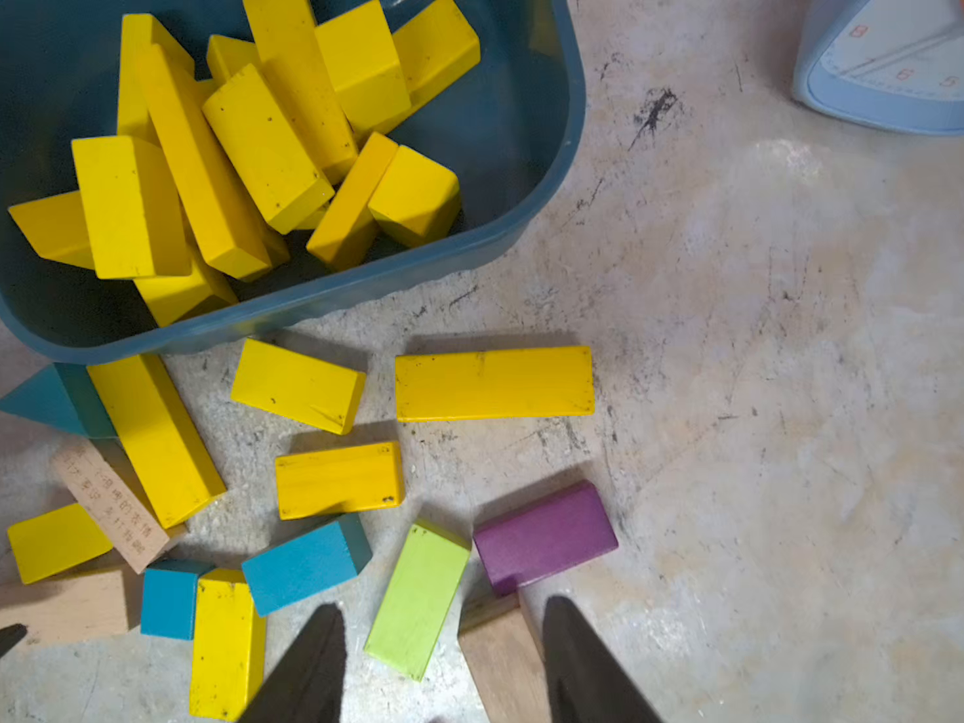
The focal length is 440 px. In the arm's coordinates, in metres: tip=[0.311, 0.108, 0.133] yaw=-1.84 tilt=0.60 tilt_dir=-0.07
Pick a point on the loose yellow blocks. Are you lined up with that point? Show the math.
Loose yellow blocks: at (340, 478)
Spot straight below the gripper: (472, 536)
Error right in the image ~ -0.062 m
Error up in the image ~ 0.023 m
Image right, in the arm's axes = (cos(yaw), sin(yaw)) = (cos(-1.84), sin(-1.84)) = (-0.266, -0.964)
Image up, in the arm's axes = (-sin(yaw), cos(yaw)) = (0.964, -0.266)
Move = error right * image right + error up * image up = -0.062 * (-0.266, -0.964) + 0.023 * (0.964, -0.266) = (0.039, 0.054) m
Target = tip + move = (0.311, 0.108) + (0.039, 0.054) = (0.350, 0.162) m
Distance to move = sqrt(0.039**2 + 0.054**2) = 0.067 m
Lined up (within 0.02 m)? 0.067 >= 0.02, so no
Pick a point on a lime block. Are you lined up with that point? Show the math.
Lime block: at (417, 600)
Spot straight below the gripper: (472, 536)
Error right in the image ~ -0.026 m
Error up in the image ~ -0.028 m
Image right, in the arm's axes = (cos(yaw), sin(yaw)) = (cos(-1.84), sin(-1.84)) = (-0.266, -0.964)
Image up, in the arm's axes = (-sin(yaw), cos(yaw)) = (0.964, -0.266)
Move = error right * image right + error up * image up = -0.026 * (-0.266, -0.964) + (-0.028) * (0.964, -0.266) = (-0.020, 0.033) m
Target = tip + move = (0.311, 0.108) + (-0.020, 0.033) = (0.291, 0.141) m
Distance to move = sqrt((-0.020)**2 + 0.033**2) = 0.039 m
Lined up (within 0.02 m)? 0.039 >= 0.02, so no
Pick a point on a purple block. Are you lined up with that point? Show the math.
Purple block: at (545, 535)
Spot straight below the gripper: (472, 536)
Error right in the image ~ 0.033 m
Error up in the image ~ 0.002 m
Image right, in the arm's axes = (cos(yaw), sin(yaw)) = (cos(-1.84), sin(-1.84)) = (-0.266, -0.964)
Image up, in the arm's axes = (-sin(yaw), cos(yaw)) = (0.964, -0.266)
Move = error right * image right + error up * image up = 0.033 * (-0.266, -0.964) + 0.002 * (0.964, -0.266) = (-0.007, -0.032) m
Target = tip + move = (0.311, 0.108) + (-0.007, -0.032) = (0.304, 0.076) m
Distance to move = sqrt((-0.007)**2 + (-0.032)**2) = 0.033 m
Lined up (within 0.02 m)? 0.033 >= 0.02, so no
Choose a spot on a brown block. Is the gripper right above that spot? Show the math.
Brown block: at (508, 681)
Spot straight below the gripper: (472, 536)
Error right in the image ~ 0.015 m
Error up in the image ~ -0.051 m
Image right, in the arm's axes = (cos(yaw), sin(yaw)) = (cos(-1.84), sin(-1.84)) = (-0.266, -0.964)
Image up, in the arm's axes = (-sin(yaw), cos(yaw)) = (0.964, -0.266)
Move = error right * image right + error up * image up = 0.015 * (-0.266, -0.964) + (-0.051) * (0.964, -0.266) = (-0.053, -0.001) m
Target = tip + move = (0.311, 0.108) + (-0.053, -0.001) = (0.258, 0.107) m
Distance to move = sqrt((-0.053)**2 + (-0.001)**2) = 0.053 m
Lined up (within 0.02 m)? 0.053 >= 0.02, so no
